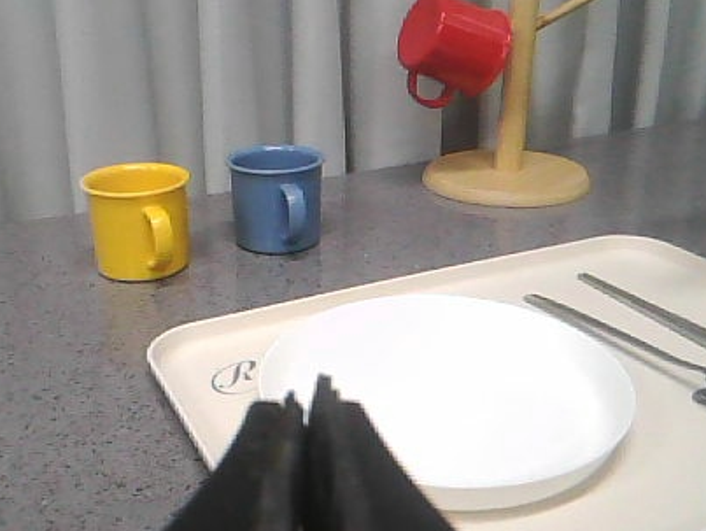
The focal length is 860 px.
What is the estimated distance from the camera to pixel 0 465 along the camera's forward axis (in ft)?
1.33

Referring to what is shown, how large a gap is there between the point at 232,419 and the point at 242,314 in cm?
10.3

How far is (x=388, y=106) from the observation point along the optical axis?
869 millimetres

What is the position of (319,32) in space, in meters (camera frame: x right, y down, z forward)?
(-0.031, -0.218, 0.805)

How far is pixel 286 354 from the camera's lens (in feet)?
1.55

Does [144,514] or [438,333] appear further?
[438,333]

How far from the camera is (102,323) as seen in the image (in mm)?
549

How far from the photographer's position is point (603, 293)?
1.921 feet

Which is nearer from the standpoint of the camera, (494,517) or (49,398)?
(494,517)

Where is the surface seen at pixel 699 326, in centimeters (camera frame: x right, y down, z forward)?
(20.9, 3.7, 53.4)

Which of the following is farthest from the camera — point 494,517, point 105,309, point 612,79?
point 612,79

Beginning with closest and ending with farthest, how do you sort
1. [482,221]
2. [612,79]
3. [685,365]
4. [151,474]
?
[151,474] → [685,365] → [482,221] → [612,79]

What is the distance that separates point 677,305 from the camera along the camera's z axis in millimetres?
564

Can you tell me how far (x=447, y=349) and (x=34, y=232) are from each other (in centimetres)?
39.3

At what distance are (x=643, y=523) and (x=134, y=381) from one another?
0.27 metres

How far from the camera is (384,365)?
0.49 m

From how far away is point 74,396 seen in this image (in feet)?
1.52

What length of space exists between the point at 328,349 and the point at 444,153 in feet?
1.58

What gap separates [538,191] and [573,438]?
38.8 centimetres

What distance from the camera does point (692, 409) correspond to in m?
0.45

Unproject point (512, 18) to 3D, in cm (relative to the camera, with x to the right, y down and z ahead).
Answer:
(14.1, -21.9, 77.3)

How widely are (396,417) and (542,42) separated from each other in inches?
23.51

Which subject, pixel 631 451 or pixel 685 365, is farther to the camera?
pixel 685 365
